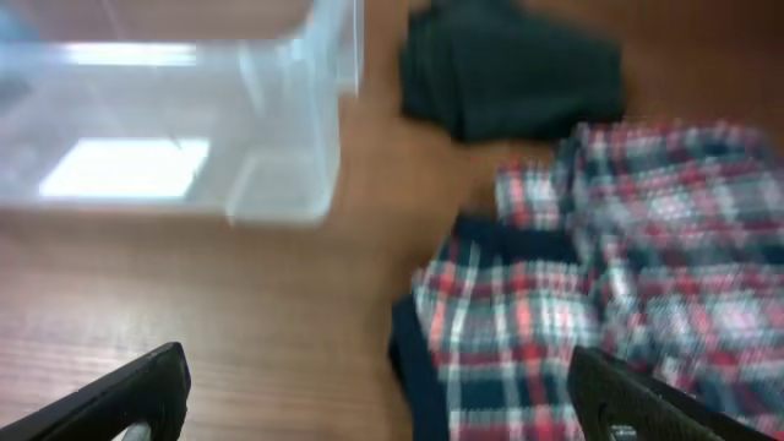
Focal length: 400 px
The distance from the gripper fingertips to the container at (172, 110) is what?
7.3 in away.

From the wrist camera view, how far is the folded plaid garment at (613, 270) from the fingertips?
roughly 6.4 in

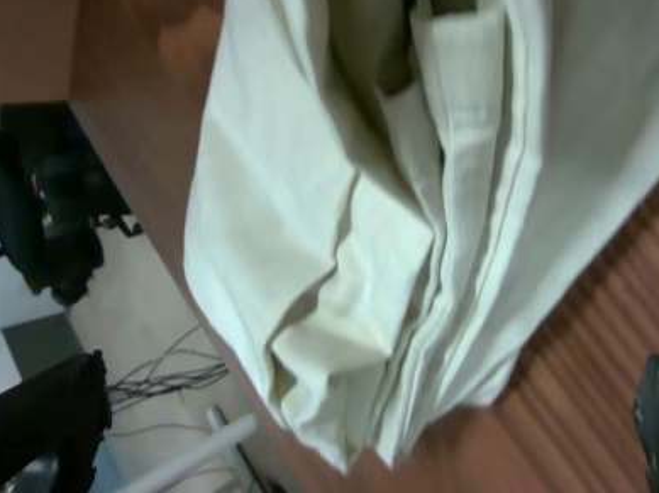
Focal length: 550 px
The distance from the gripper fingertips to the folded cream garment at (392, 138) is what?
2.3 in away.

